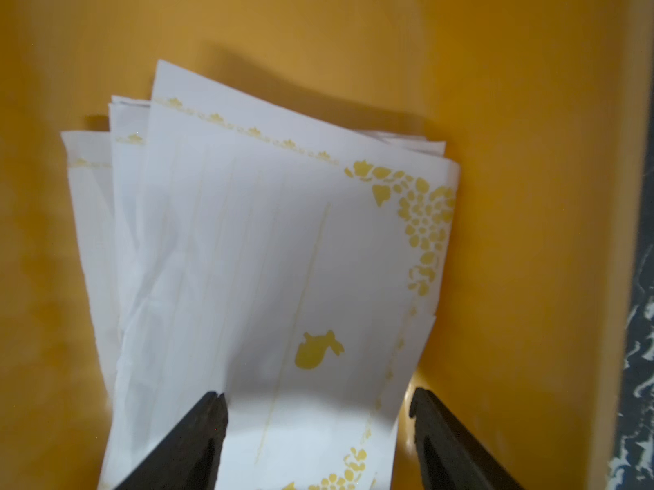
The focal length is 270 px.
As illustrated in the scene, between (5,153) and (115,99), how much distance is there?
0.032 metres

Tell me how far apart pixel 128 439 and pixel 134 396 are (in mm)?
15

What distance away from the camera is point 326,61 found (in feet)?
0.320

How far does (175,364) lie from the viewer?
0.090m

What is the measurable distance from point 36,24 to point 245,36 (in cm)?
6.0

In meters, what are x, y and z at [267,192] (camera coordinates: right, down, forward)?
(-0.019, -0.015, 0.086)

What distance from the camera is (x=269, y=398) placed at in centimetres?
9.3

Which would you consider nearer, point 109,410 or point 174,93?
point 174,93

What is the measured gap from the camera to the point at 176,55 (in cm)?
9.3

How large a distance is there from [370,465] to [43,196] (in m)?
0.141

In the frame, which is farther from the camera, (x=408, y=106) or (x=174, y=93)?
(x=408, y=106)

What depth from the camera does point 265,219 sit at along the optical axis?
0.286 ft

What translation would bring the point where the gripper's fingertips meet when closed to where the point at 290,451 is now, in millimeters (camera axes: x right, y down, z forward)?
(-12, 19, 5)

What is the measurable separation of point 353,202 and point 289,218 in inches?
0.83

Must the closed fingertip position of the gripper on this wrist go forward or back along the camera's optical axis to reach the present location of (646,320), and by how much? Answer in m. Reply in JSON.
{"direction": "forward", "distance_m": 0.038}

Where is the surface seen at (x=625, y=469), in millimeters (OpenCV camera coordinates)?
(151, 106, 141)

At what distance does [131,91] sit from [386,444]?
0.148m

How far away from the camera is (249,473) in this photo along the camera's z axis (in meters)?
0.099

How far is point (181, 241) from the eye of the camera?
8.6 centimetres

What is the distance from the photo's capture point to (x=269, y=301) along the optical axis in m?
0.090

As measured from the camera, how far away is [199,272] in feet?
0.287

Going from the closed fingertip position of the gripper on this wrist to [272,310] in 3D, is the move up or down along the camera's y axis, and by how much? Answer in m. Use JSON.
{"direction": "up", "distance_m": 0.031}

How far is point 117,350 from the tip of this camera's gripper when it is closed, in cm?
7.5

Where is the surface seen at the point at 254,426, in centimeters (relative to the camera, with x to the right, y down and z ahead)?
(-2.5, 5.9, 9.4)
